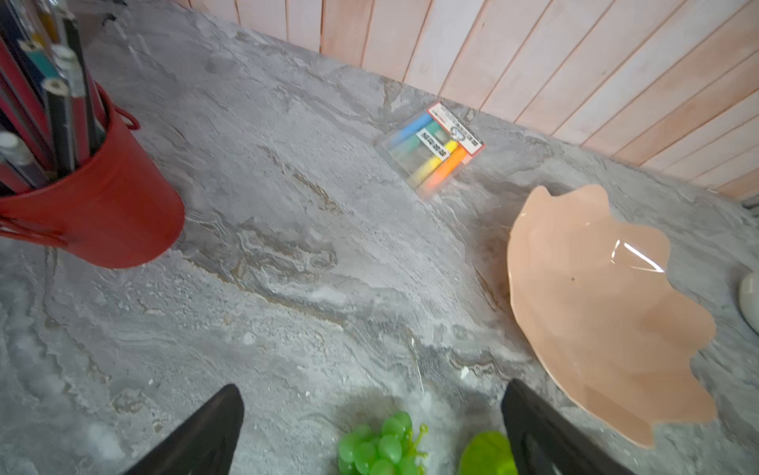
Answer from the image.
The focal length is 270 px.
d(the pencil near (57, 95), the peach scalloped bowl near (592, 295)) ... 490 millimeters.
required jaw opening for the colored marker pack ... 92 millimeters.
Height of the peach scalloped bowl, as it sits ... 60 millimeters.
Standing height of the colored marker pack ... 20 millimeters.
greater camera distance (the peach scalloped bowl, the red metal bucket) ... The peach scalloped bowl.
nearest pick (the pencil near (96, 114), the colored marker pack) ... The pencil.
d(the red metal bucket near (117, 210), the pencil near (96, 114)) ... 62 millimeters.
